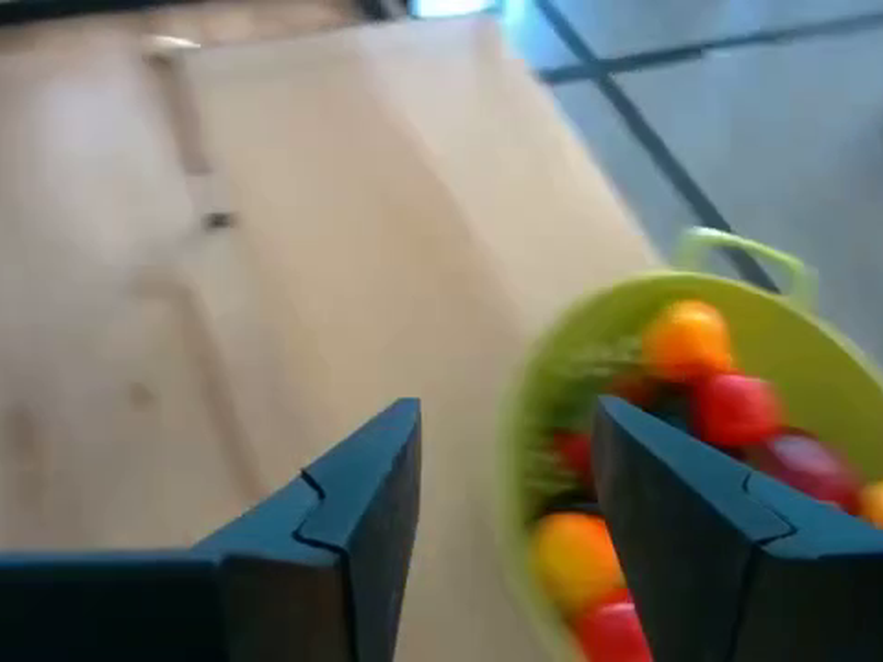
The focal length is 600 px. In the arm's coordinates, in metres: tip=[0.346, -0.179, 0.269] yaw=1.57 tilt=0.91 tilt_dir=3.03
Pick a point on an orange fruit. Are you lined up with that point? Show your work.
Orange fruit: pixel (688, 341)
Going straight down, the gripper lands at: (437, 561)
Error right in the picture ≈ 0.079 m
Error up in the picture ≈ 0.064 m
Picture right, in the arm's axes = (cos(yaw), sin(yaw)) = (cos(1.57), sin(1.57)) = (0.001, 1.000)
Picture up, in the arm's axes = (-sin(yaw), cos(yaw)) = (-1.000, 0.001)
Move = error right × picture right + error up × picture up = 0.079 × (0.001, 1.000) + 0.064 × (-1.000, 0.001) = (-0.064, 0.079) m
Target = tip + move = (0.346, -0.179) + (-0.064, 0.079) = (0.282, -0.100) m
Length of the move = √((-0.064)² + 0.079²) = 0.102 m
Lined up (within 0.02 m)? 0.102 ≥ 0.02, so no
